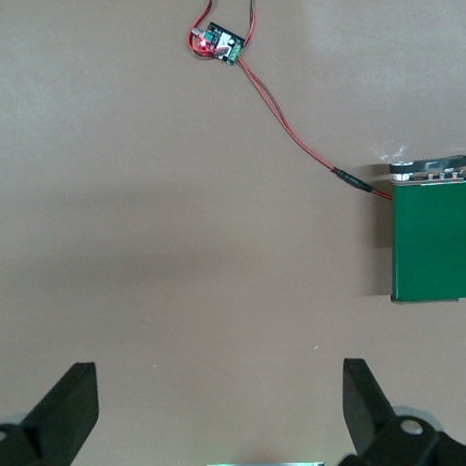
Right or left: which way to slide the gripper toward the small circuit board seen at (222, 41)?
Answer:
My answer: left.
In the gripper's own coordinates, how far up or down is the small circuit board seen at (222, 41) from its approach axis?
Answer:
It's 244 mm up.
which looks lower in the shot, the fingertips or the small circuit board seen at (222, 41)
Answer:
In the shot, the fingertips appear lower than the small circuit board seen at (222, 41).
